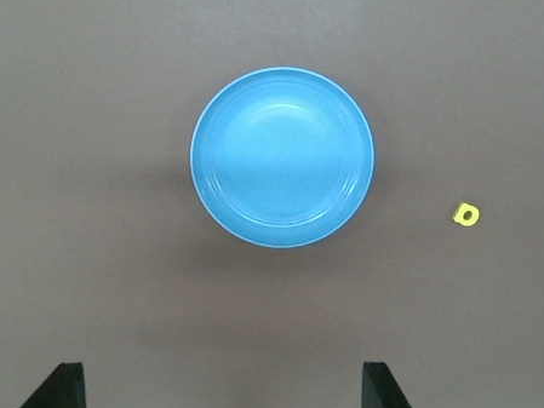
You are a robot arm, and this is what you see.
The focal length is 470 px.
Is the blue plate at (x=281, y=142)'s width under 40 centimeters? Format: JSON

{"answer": true}

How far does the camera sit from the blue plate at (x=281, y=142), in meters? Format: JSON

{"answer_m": 0.519}

